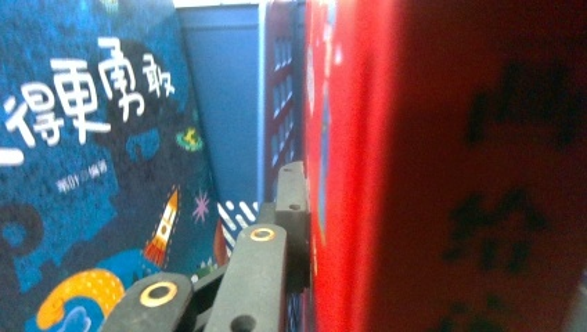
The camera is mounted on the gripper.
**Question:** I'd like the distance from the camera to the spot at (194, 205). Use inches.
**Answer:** approx. 7.6 inches

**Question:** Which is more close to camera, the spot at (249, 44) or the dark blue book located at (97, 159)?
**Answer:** the dark blue book located at (97, 159)

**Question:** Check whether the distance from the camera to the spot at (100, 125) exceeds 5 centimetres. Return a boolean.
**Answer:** true

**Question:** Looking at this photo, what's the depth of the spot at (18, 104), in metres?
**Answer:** approx. 0.092 metres

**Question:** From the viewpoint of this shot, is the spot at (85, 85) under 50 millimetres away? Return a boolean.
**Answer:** false

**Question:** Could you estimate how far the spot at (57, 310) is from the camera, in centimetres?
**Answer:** approx. 10.5 centimetres

